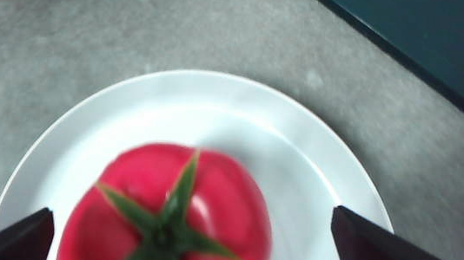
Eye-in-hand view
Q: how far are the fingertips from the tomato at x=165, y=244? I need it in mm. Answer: Approx. 16 mm.
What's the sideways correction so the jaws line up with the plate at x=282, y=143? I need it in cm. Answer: 4.2 cm right.
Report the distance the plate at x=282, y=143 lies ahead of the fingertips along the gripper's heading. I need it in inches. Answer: Approx. 2.6 in.
